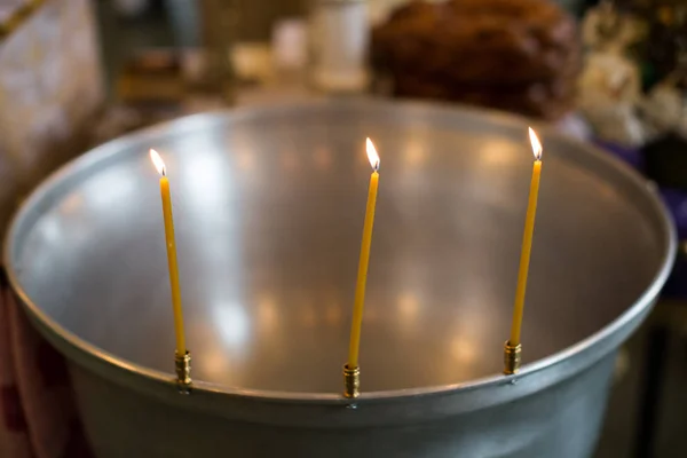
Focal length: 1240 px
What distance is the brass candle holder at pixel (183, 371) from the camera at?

Maybe 0.956 m.

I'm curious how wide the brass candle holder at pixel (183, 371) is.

Close to 0.011 m.

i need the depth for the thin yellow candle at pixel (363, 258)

Roughly 0.933 m.

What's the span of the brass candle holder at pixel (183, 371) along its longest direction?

Best guess, 0.032 m.

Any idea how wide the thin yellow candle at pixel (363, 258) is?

Somewhere near 0.005 m.

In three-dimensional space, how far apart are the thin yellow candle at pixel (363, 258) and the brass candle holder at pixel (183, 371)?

It's about 0.165 m.

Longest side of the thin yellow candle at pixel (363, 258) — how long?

Approximately 0.172 m.

